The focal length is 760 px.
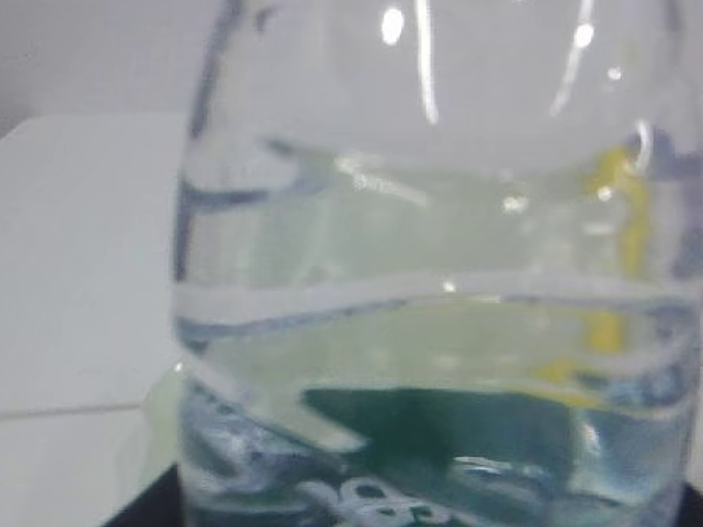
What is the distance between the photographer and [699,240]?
1.920 feet

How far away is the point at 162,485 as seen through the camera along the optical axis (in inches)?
3.71

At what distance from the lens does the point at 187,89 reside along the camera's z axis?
0.942 m

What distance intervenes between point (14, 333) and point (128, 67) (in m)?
0.485

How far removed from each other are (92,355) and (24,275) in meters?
0.142

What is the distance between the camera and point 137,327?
525mm

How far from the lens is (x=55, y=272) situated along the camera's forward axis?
60.3 centimetres

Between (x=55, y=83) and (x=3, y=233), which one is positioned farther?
(x=55, y=83)

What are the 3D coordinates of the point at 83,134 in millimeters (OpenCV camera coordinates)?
(-309, -150, 914)

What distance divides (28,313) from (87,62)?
0.462m

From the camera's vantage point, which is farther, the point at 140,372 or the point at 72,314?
the point at 72,314

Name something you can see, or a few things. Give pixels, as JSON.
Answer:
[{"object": "bottle", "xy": [440, 308]}]

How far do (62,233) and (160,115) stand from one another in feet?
1.111

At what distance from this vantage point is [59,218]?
69.8cm

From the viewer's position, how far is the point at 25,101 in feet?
3.065

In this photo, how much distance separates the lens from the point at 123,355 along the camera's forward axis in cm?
49.5

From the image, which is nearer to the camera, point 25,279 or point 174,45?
point 25,279

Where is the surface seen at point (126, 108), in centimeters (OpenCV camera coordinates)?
(-27.0, -18.8, 94.7)
